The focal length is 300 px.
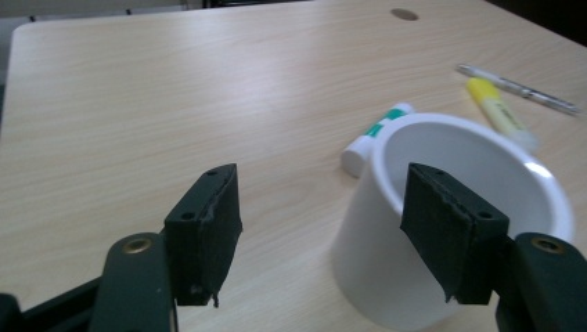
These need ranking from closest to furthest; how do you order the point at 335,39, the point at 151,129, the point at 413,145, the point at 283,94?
the point at 413,145 → the point at 151,129 → the point at 283,94 → the point at 335,39

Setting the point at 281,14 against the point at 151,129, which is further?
the point at 281,14

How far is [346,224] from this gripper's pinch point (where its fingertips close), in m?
0.073

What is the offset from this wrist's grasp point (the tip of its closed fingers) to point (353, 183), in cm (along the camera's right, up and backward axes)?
(4.1, -0.7, -13.9)

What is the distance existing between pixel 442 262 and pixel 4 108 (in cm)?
36.0

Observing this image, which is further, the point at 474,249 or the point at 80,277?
the point at 80,277

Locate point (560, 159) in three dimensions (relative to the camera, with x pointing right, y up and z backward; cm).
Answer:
(27.2, 0.7, -30.4)

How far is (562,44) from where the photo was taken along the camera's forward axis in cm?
51.3

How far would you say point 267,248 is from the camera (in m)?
0.206

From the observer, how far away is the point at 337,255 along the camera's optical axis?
19.4cm

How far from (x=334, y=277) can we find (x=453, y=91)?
11.48 inches

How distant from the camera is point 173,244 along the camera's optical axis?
69 millimetres

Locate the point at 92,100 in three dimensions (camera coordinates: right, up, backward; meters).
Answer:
(-0.192, 0.063, -0.285)

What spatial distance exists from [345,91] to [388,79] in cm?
6.8

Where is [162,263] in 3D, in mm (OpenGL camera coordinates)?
(-27, -20, -63)

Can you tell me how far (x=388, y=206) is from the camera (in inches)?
4.61

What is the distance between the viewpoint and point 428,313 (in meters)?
0.156

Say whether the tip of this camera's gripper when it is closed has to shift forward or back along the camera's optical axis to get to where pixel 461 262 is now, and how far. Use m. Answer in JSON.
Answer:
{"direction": "back", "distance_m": 0.042}

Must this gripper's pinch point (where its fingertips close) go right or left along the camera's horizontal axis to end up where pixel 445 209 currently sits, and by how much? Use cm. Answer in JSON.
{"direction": "right", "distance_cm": 3.0}

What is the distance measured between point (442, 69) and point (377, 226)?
0.344 meters

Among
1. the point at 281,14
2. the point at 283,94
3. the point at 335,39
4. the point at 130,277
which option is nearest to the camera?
the point at 130,277

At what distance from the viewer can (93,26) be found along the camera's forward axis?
14.74 inches

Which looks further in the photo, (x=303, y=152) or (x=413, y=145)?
(x=303, y=152)

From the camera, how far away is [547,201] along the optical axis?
14.1 cm

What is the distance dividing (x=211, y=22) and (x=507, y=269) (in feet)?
1.472

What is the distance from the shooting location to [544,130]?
0.336m

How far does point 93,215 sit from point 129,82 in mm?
161
